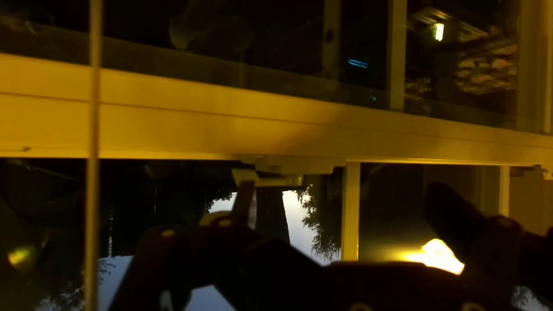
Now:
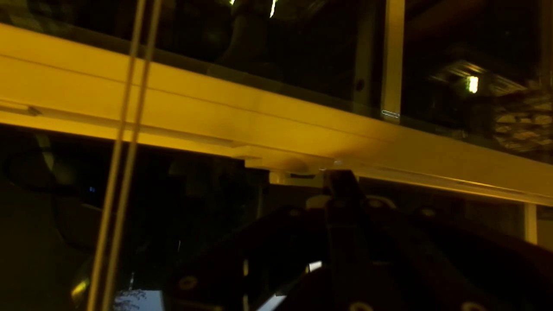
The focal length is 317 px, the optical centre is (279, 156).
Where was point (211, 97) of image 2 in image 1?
[225, 110]
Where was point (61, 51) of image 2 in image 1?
[50, 76]
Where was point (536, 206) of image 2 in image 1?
[510, 167]
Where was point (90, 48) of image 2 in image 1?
[84, 68]
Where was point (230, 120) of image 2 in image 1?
[246, 132]
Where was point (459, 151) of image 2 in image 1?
[457, 133]
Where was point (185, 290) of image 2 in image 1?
on the gripper
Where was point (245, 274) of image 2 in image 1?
on the gripper
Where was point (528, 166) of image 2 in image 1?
[513, 137]
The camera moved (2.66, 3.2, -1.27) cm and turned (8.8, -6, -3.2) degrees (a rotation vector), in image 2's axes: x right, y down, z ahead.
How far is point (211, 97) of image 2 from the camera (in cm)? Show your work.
In image 1: (225, 110)
Lens distortion: small
Without the rotation = (225, 110) rotated by (-8.8, 6, 3.2) degrees = (260, 157)
Disparity in y = 157 - 97 = 60 px
Pixels from centre = 157 - 156 = 1 px
Depth = (focal length * move down - pixels from centre * move ahead) / disparity = (317 * 3.2 - 1 * (-1.27)) / 60 = (1014.4 - (-1.27)) / 60 = 1015.67 / 60 = 16.9 cm
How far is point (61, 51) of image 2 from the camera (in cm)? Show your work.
In image 1: (50, 76)
Lens distortion: small
Without the rotation = (50, 76) rotated by (-8.8, 6, 3.2) degrees = (105, 119)
Disparity in y = 119 - 51 = 68 px
Pixels from centre = 119 - 156 = -37 px
Depth = (focal length * move down - pixels from centre * move ahead) / disparity = (317 * 3.2 - (-37) * (-1.27)) / 68 = (1014.4 - 46.99) / 68 = 967.41 / 68 = 14.2 cm
